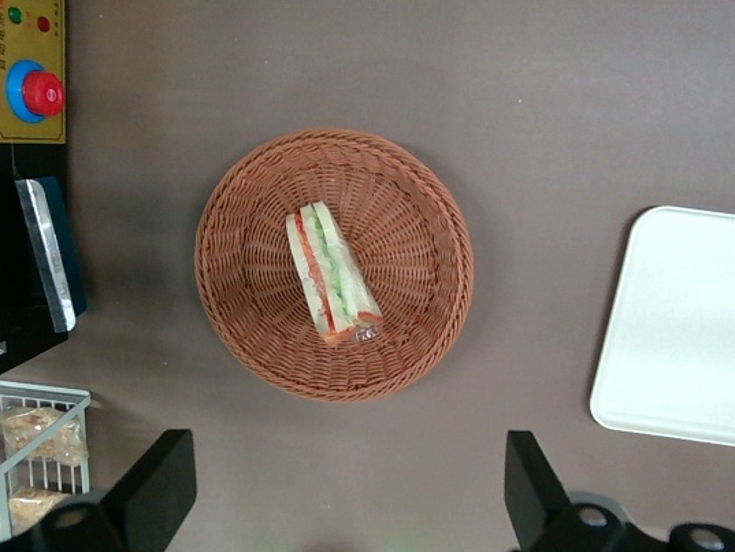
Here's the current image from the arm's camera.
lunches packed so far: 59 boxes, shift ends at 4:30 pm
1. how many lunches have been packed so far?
59 boxes
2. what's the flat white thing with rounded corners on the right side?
it looks like a plain white tray, partly cut off by the edge of the photo.
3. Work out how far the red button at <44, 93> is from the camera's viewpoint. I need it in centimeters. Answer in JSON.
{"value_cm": 52}
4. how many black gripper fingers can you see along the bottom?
there are two, one on the left and one on the right.
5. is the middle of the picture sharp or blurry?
it's reasonably sharp, with the details in the middle easy to make out.
